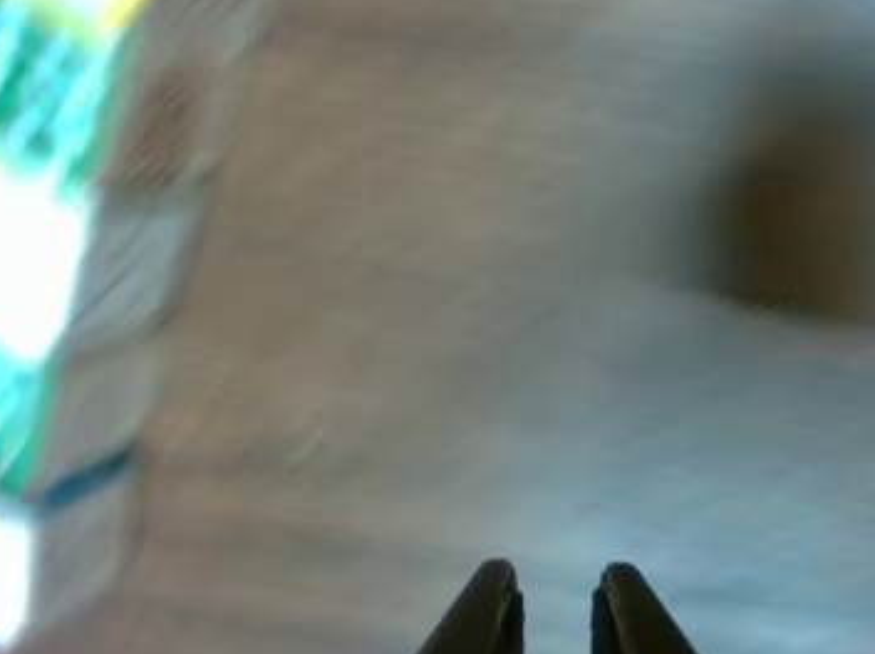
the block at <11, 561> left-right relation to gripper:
left
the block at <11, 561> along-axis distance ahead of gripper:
5cm
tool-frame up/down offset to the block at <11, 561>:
4cm down
